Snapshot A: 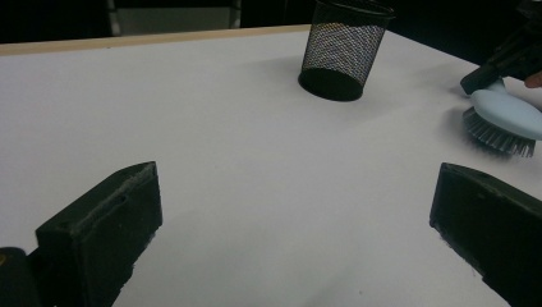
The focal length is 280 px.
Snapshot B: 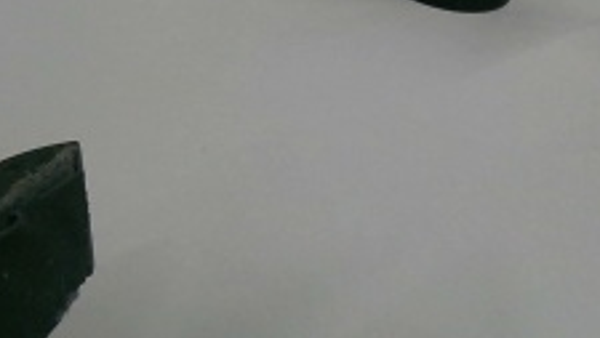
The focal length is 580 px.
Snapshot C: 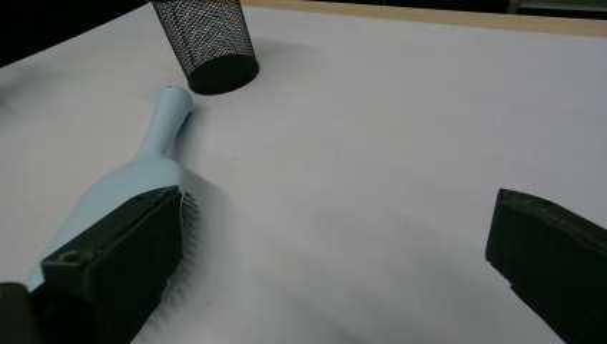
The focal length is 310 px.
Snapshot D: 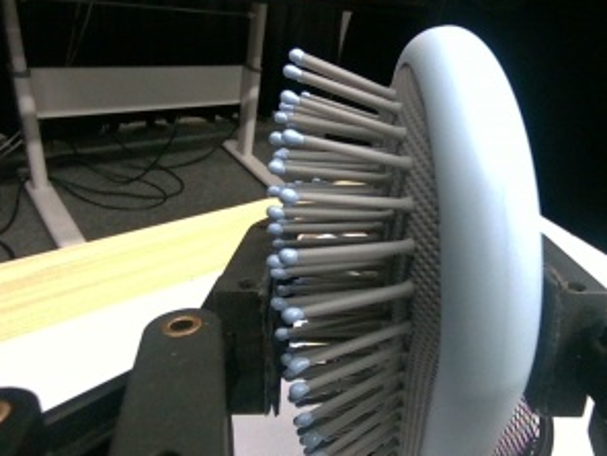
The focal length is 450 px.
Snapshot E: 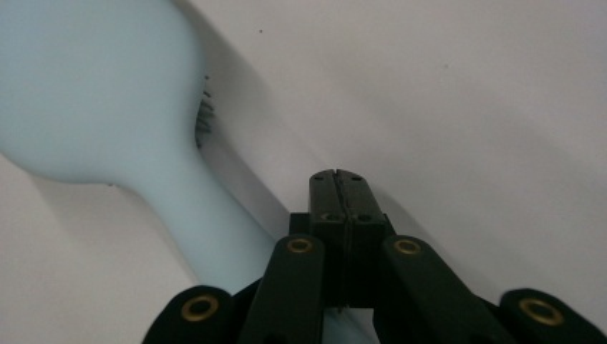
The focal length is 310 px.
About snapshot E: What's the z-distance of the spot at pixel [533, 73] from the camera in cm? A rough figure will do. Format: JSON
{"estimate_cm": 12}
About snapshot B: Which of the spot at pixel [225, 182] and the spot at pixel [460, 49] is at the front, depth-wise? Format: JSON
{"estimate": "spot at pixel [225, 182]"}
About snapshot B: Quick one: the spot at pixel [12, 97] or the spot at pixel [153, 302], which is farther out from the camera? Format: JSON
{"estimate": "spot at pixel [12, 97]"}
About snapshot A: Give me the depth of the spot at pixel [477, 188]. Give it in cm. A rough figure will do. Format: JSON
{"estimate_cm": 7}
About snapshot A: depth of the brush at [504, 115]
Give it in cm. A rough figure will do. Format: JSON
{"estimate_cm": 28}
